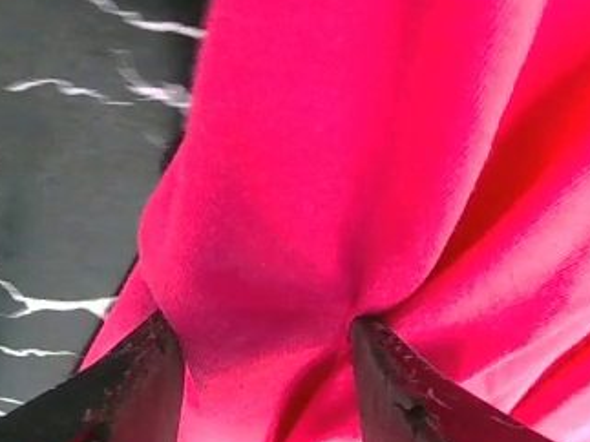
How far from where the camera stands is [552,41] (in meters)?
0.109

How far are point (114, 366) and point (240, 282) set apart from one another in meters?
0.032

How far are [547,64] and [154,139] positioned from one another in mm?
65

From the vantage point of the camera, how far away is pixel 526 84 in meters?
0.113

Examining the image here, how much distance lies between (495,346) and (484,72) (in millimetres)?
58

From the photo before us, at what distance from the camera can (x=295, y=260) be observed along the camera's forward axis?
130mm

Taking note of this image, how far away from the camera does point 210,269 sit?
0.430 ft

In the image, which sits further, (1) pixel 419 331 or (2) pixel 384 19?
(1) pixel 419 331

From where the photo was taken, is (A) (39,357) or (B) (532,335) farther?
(A) (39,357)

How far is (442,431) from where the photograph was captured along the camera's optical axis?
0.279ft

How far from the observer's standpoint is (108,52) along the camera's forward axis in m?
0.112

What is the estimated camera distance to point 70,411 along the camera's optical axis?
0.293 feet

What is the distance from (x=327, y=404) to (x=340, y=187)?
0.192 feet

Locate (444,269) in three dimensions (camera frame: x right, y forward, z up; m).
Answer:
(0.028, 0.132, -0.009)

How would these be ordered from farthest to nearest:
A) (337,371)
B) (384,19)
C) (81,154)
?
(337,371)
(81,154)
(384,19)

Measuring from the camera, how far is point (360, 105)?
0.113m

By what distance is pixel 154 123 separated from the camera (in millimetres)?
121

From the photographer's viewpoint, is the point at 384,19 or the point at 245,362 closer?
the point at 384,19

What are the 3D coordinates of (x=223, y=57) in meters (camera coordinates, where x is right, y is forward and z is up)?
(-0.011, 0.108, 0.025)

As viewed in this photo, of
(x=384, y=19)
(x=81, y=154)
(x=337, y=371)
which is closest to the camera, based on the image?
(x=384, y=19)

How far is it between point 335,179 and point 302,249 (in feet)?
0.051

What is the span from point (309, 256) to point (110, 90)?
45mm

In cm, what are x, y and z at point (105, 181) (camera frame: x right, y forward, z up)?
(-3.5, 13.1, 0.7)
